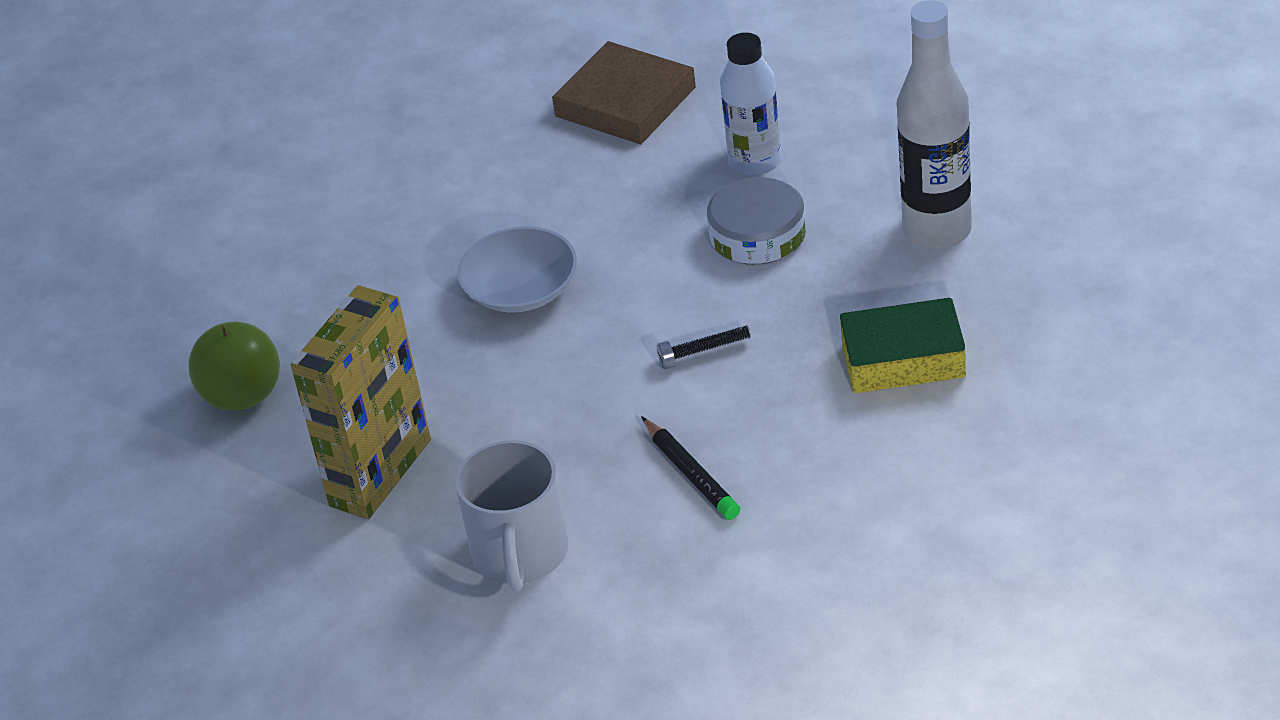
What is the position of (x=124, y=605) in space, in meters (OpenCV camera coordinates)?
(-0.406, 0.193, 2.064)

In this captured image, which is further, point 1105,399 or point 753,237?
point 753,237

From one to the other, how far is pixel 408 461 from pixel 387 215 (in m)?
0.326

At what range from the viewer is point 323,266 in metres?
2.337

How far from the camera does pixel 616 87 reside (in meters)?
2.440

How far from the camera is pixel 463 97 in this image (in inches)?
98.22

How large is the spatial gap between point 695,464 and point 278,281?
0.462 metres

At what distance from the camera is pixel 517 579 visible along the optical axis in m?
1.981

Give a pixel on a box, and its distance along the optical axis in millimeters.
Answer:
(362, 401), 2044 millimeters

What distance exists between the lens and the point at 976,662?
6.340 ft

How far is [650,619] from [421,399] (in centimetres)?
28.2

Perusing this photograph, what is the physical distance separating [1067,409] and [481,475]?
1.558 feet

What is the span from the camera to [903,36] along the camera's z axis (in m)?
2.491

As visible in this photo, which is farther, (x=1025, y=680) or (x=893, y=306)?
(x=893, y=306)

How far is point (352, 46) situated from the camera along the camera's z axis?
2573mm

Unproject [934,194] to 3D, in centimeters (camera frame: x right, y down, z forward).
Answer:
(25.0, -14.1, 222.5)

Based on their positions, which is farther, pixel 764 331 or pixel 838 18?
pixel 838 18

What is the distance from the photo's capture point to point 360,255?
234.2cm
